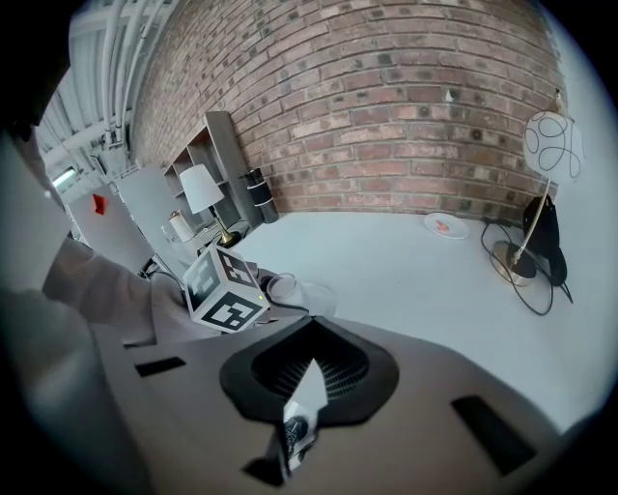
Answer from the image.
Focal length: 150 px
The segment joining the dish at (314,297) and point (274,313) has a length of 4.5 inches.
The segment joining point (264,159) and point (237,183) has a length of 6.5 inches.
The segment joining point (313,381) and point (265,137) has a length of 30.6 inches.
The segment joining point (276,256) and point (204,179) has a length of 17.2 inches.
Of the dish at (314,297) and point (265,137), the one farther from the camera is point (265,137).
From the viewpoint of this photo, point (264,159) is 23.2 inches away.
